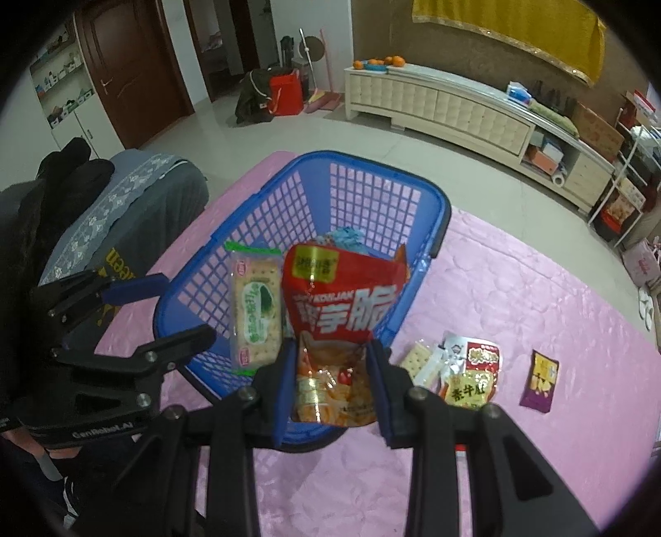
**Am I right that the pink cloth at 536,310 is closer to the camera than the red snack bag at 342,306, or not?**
no

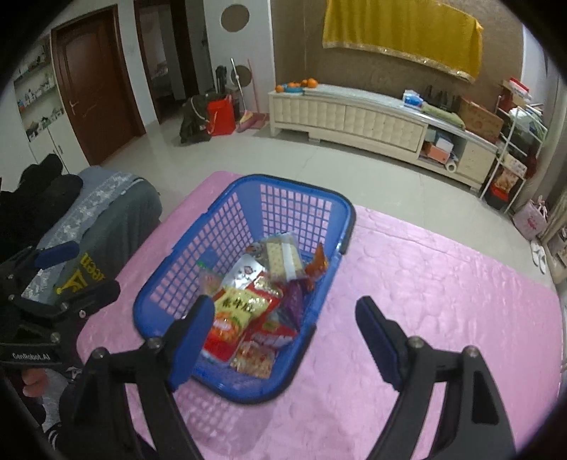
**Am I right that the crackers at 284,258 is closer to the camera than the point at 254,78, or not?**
yes

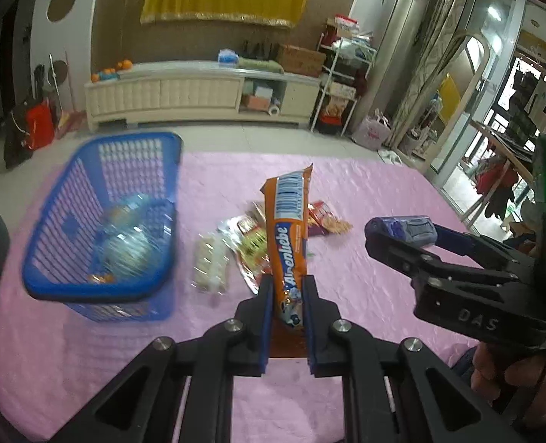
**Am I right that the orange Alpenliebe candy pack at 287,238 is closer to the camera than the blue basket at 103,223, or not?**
yes

